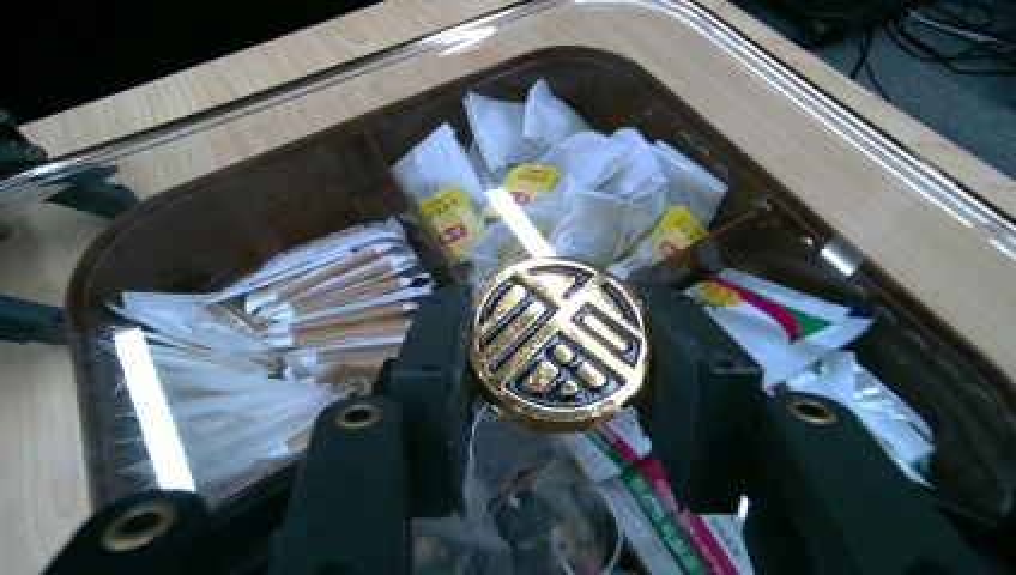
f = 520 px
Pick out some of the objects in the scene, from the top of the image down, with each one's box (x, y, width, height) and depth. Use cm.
1. clear plastic lid: [46, 0, 970, 513]; 28.2 cm
2. brown plastic tray: [67, 48, 949, 462]; 22.6 cm
3. white tea bag: [522, 79, 72, 70]; 25.7 cm
4. white tea bag: [465, 91, 81, 81]; 24.8 cm
5. white tea bag: [393, 122, 93, 86]; 24.0 cm
6. white tea bag: [599, 127, 70, 74]; 22.4 cm
7. white tea bag: [537, 132, 93, 62]; 22.8 cm
8. white tea bag: [652, 141, 76, 87]; 22.9 cm
9. white tea bag: [549, 189, 108, 77]; 21.5 cm
10. white tea bag: [472, 196, 96, 84]; 20.6 cm
11. brown paper stick packet: [290, 302, 129, 31]; 19.8 cm
12. brown paper stick packet: [278, 316, 132, 31]; 19.3 cm

